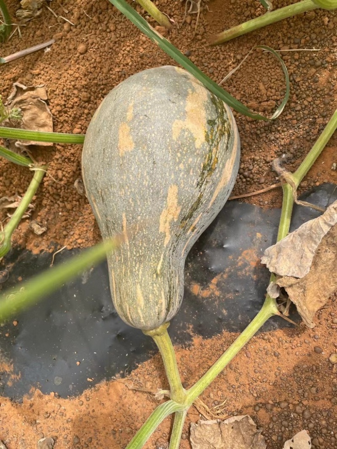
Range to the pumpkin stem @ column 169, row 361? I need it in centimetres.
about 56.0 centimetres
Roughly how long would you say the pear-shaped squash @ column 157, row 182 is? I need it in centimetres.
about 24.9 centimetres
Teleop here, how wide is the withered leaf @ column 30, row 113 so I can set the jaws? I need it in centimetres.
about 5.7 centimetres
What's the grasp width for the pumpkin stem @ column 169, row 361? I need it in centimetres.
about 1.3 centimetres
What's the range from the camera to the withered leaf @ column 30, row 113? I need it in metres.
about 0.630 metres
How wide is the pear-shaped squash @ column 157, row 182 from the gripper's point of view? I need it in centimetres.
about 14.0 centimetres
